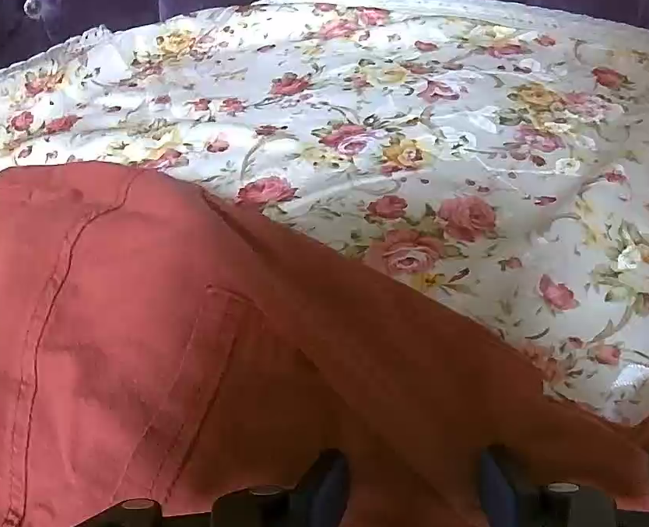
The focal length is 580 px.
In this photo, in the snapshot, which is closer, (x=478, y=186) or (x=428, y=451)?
(x=428, y=451)

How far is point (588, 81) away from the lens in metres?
0.311

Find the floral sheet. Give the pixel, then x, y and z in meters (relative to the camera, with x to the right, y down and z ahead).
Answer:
(574, 162), at (0.118, -0.051, 0.257)

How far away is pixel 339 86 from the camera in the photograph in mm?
319

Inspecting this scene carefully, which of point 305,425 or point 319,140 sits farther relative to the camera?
point 319,140

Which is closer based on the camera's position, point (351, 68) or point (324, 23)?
point (351, 68)

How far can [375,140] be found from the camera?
279 mm

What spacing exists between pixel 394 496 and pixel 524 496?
0.138 ft

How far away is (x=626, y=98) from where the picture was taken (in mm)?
297

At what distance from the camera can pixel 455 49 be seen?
0.342 m

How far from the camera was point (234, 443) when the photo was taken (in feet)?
0.455

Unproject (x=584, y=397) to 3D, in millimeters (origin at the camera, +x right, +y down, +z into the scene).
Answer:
(85, 43, 171)

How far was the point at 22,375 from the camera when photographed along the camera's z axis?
17.4cm

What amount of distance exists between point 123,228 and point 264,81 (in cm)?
16.3

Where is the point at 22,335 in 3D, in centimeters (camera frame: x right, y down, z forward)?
(-10.8, 2.2, 18.4)

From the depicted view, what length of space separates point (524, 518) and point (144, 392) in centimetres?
11.0

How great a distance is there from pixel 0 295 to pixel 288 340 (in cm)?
12.7

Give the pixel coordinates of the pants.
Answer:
[123,348]

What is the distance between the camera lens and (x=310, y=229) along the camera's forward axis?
23.6 cm
